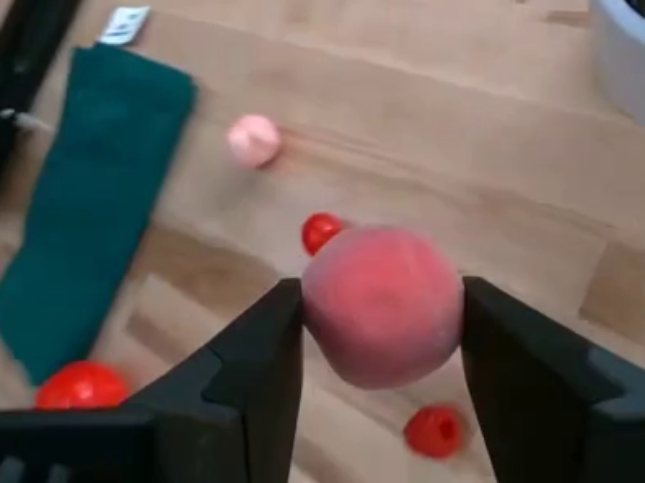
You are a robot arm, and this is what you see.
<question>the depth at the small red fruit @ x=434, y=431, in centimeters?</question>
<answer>23.1 centimeters</answer>
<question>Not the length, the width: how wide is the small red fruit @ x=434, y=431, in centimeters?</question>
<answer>2.6 centimeters</answer>
